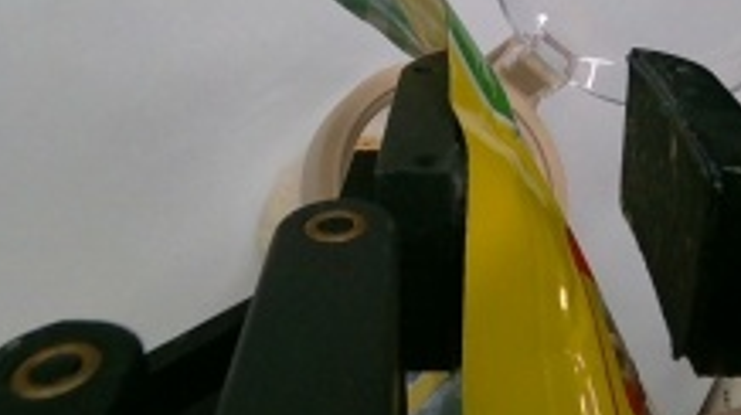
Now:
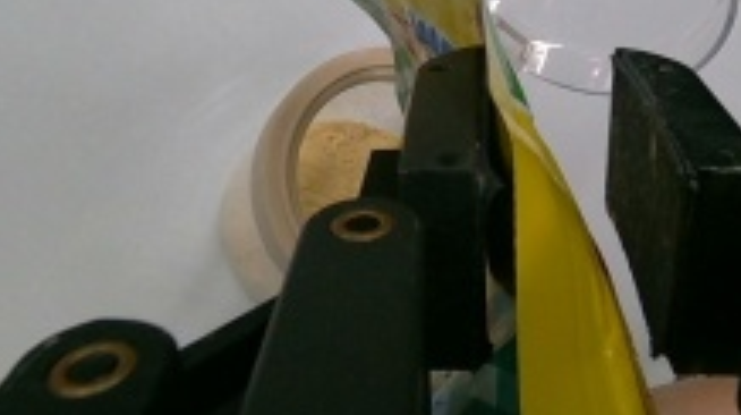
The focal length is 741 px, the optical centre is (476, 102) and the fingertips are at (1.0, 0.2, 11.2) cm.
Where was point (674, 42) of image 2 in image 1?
[722, 57]
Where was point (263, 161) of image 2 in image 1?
[313, 170]
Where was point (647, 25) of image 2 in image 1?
[696, 38]
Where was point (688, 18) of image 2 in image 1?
[738, 32]
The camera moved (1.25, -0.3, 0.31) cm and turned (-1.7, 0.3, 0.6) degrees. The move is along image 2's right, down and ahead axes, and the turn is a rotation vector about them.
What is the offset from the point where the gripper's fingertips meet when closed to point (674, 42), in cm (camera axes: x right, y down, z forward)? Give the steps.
Match in image 1: (722, 57)
Lens distortion: small
With the camera's turn undone = (722, 57) rotated by (1.7, -0.3, -0.6) degrees = (718, 32)
Disparity in x = 718 − 674 = 44 px
Pixels from centre = 718 − 476 = 242 px
Depth = (focal length × move right − pixels from centre × move ahead) / disparity = (741 × 1.25 − 242 × 0.31) / 44 = (926.25 − 75.02) / 44 = 851.23 / 44 = 19.3 cm
Right of the camera = (x − centre x) × depth / focal length = (674 − 476) × 19.3 / 741 = 5.2 cm
Down from the camera = (y − centre y) × depth / focal length = (42 − 102) × 19.3 / 741 = -1.6 cm
From the fingertips = (right, down, depth) − fingertips = (5.2, -1.6, 19.3) − (1.0, 0.2, 11.2) = (4.2, -1.8, 8.1) cm
Is that point where the fingertips would close? no
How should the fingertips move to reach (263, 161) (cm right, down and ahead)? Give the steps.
Match in image 1: (313, 170)
Lens distortion: small
With the camera's turn undone = (313, 170) rotated by (1.7, -0.3, -0.6) degrees = (310, 150)
Disparity in x = 310 − 263 = 47 px
Pixels from centre = 310 − 476 = -166 px
Depth = (focal length × move right − pixels from centre × move ahead) / disparity = (741 × 1.25 − (-166) × 0.31) / 47 = (926.25 − (-51.46)) / 47 = 977.71 / 47 = 20.8 cm
Right of the camera = (x − centre x) × depth / focal length = (263 − 476) × 20.8 / 741 = -6.0 cm
Down from the camera = (y − centre y) × depth / focal length = (161 − 102) × 20.8 / 741 = 1.7 cm
From the fingertips = (right, down, depth) − fingertips = (-6.0, 1.7, 20.8) − (1.0, 0.2, 11.2) = (-7.0, 1.5, 9.6) cm
Is that point where the fingertips would close? no
